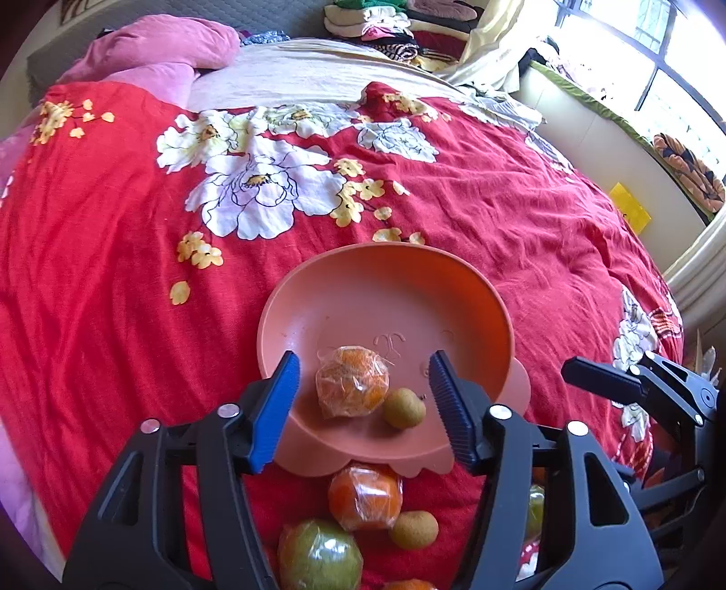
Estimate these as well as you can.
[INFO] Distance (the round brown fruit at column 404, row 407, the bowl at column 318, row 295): 8.4 centimeters
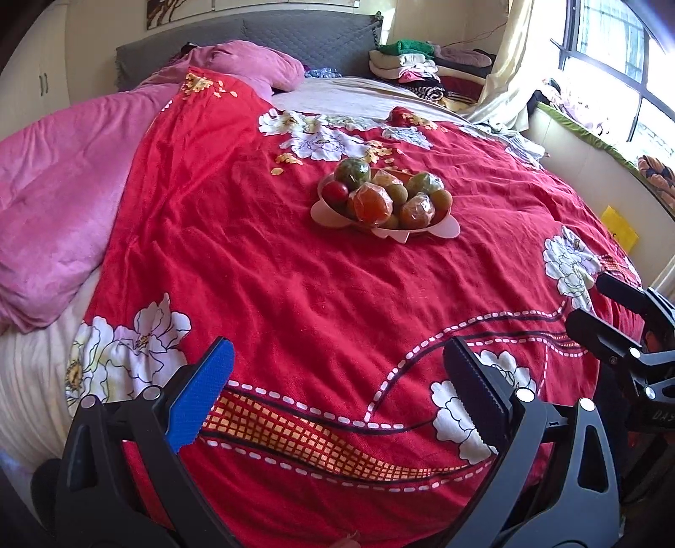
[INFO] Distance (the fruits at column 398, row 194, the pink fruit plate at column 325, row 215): 8.2 centimeters
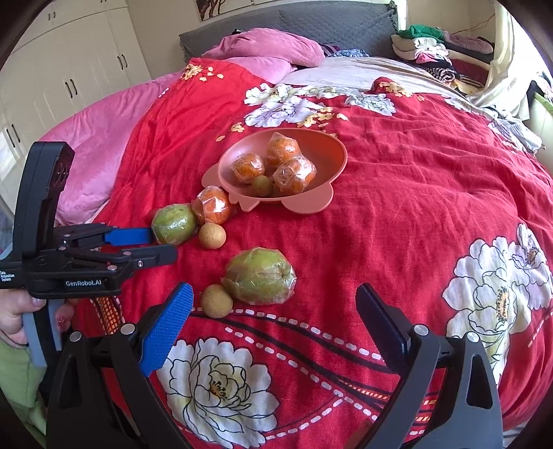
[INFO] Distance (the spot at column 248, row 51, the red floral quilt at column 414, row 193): 87.2 centimeters
